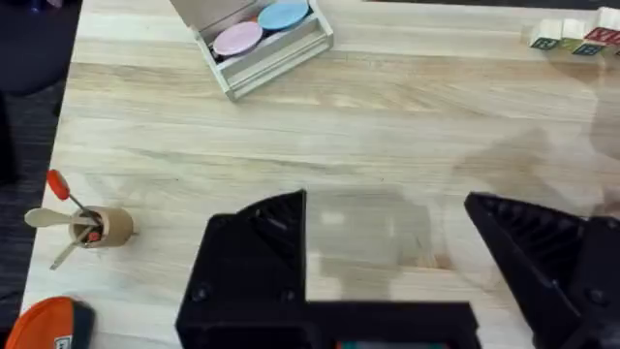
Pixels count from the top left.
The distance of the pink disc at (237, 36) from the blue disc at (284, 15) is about 79 millimetres.
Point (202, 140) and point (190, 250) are 171 millimetres apart.
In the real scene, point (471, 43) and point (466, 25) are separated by 30 millimetres, point to point.
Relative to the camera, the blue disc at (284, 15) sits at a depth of 543 millimetres.
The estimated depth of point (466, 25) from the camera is 552 millimetres.
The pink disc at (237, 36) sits 534 millimetres from the camera.
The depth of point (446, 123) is 530 millimetres.
